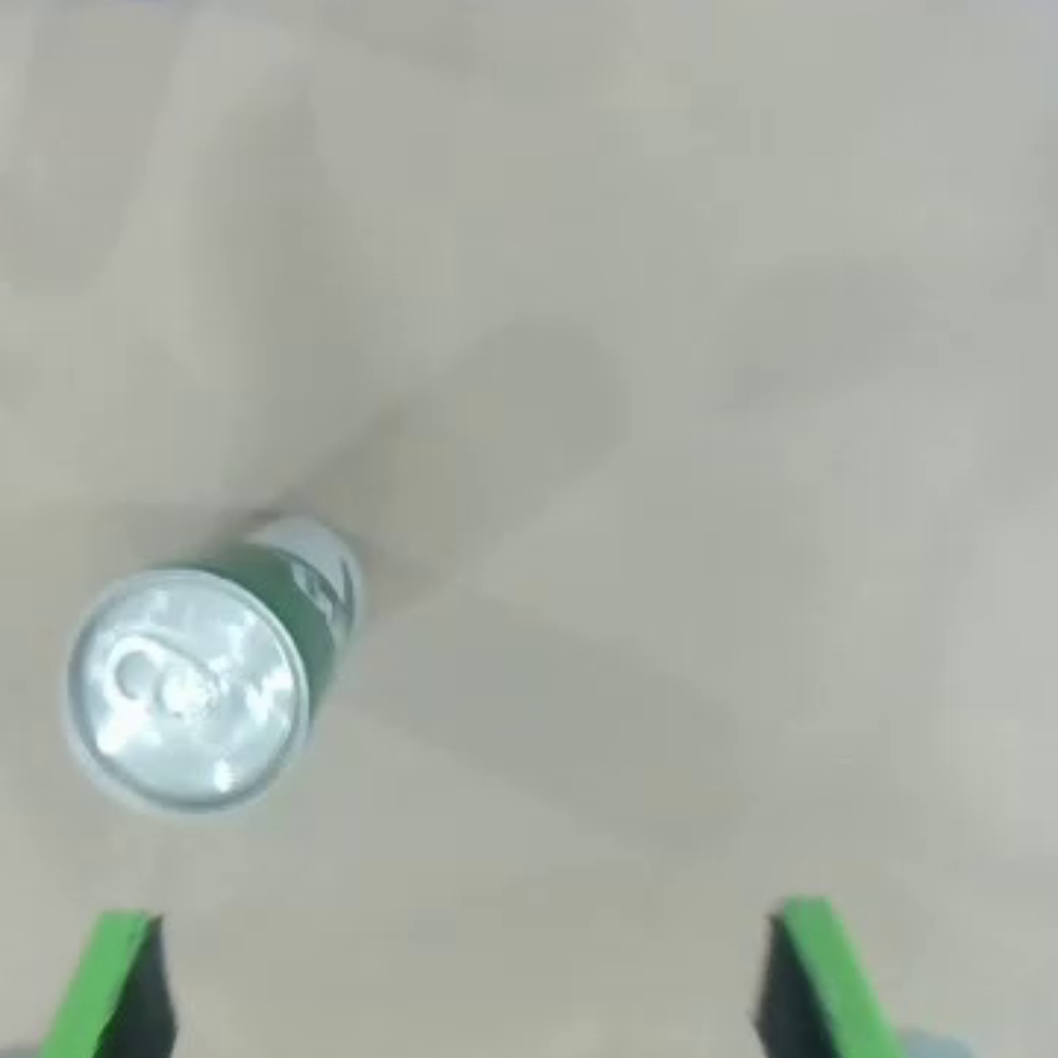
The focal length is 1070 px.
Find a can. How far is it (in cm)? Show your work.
Pixel: (204, 662)
Endpoints: (94, 602), (319, 704)
Size in pixels = sqrt((319 - 94)^2 + (704 - 602)^2) = 247 px
Physical size ≈ 5.0 cm
Depth = focal length * physical size / size in pixels = 1070 * 5.0 / 247 = 21.7 cm
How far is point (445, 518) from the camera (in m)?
0.33
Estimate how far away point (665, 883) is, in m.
0.35
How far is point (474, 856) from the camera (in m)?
0.35
